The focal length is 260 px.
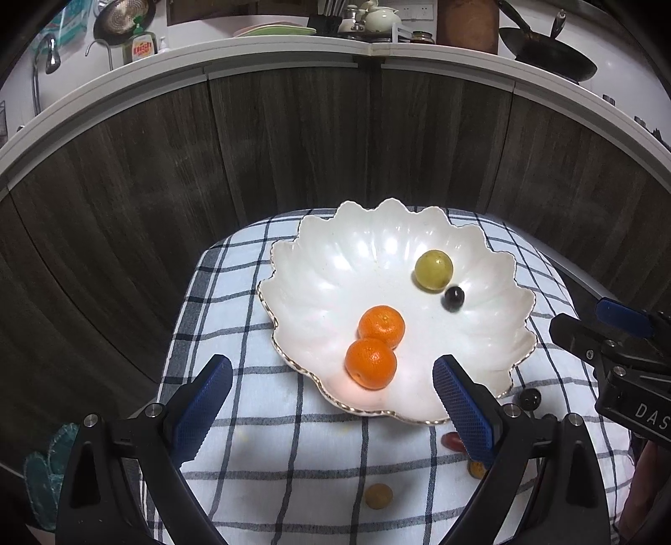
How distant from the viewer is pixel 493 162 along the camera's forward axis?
0.447m

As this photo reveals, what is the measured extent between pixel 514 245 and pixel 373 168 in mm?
491

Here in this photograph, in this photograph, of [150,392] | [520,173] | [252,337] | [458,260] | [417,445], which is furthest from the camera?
[150,392]

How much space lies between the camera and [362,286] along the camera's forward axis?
0.309 m

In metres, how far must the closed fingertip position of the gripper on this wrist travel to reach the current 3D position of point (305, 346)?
0.103

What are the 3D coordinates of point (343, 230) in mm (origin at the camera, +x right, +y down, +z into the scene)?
(14, -70, 324)

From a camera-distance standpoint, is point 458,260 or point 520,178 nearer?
point 458,260

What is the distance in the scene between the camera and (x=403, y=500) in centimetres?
15.0

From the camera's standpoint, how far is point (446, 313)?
0.276 meters

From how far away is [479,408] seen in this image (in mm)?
68

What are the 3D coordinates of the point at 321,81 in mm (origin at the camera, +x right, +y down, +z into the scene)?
(-24, -460, 450)

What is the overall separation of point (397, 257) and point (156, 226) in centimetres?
41.4

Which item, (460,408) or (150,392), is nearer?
(460,408)

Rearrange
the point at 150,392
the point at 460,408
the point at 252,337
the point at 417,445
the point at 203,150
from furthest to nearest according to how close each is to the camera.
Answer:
the point at 150,392, the point at 203,150, the point at 252,337, the point at 417,445, the point at 460,408

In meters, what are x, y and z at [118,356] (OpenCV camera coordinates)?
(-0.482, 0.162, 0.417)

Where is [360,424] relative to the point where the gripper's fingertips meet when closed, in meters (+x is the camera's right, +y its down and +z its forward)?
(0.025, 0.088, 0.073)

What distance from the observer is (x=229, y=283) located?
31.9 cm

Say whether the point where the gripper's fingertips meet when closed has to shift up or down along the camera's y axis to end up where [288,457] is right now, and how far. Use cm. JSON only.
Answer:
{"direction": "down", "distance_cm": 11.0}

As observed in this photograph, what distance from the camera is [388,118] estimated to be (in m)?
0.573

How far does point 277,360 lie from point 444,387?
0.608 feet

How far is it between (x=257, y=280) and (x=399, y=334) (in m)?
0.189

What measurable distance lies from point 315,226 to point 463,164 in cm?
44.3

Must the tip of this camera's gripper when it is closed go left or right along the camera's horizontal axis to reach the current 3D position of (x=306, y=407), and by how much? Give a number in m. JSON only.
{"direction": "left", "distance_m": 0.023}

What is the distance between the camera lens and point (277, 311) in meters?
0.224

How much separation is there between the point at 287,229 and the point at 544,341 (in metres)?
0.405

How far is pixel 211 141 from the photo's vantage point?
375 millimetres

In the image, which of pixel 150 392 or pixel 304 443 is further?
pixel 150 392
